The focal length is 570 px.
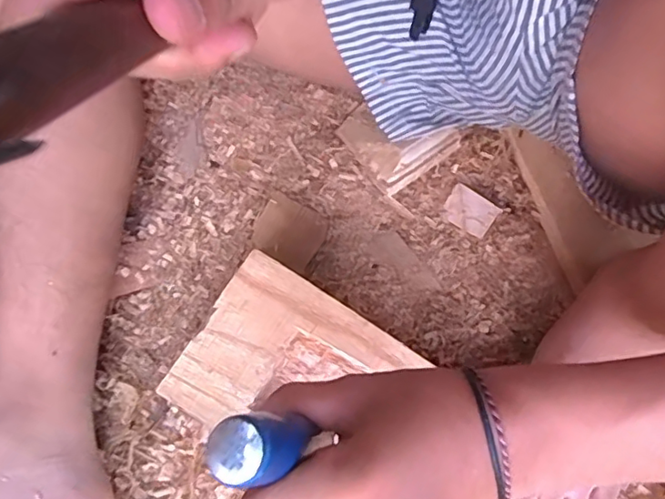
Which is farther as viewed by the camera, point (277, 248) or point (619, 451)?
point (277, 248)

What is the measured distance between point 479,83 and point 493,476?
0.24 metres

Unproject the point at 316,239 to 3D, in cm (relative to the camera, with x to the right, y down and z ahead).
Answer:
(-1.3, -0.9, 46.3)

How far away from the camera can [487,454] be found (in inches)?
8.76

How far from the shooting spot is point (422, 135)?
0.42 meters

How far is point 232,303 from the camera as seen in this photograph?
0.38 m

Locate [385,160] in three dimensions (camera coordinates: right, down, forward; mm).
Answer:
(40, -67, 428)

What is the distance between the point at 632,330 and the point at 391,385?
5.96 inches

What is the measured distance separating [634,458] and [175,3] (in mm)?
227

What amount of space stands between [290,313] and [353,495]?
19.7 centimetres

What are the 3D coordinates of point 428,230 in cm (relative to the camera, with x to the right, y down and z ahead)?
(7.7, -1.5, 45.4)

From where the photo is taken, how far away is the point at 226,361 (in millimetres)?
378

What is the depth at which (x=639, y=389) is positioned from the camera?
21.8 cm

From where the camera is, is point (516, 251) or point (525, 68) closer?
point (525, 68)

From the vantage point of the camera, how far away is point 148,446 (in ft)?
1.39

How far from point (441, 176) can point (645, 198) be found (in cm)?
15.6

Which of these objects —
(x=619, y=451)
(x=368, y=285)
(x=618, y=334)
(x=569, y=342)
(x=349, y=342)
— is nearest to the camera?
(x=619, y=451)

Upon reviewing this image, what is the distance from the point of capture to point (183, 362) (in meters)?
0.38

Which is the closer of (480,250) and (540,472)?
(540,472)

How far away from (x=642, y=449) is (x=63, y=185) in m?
0.35

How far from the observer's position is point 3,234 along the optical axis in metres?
0.37

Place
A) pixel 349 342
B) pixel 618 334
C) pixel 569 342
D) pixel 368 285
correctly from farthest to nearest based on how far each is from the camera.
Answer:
1. pixel 368 285
2. pixel 349 342
3. pixel 569 342
4. pixel 618 334

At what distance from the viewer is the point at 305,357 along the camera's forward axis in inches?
16.01
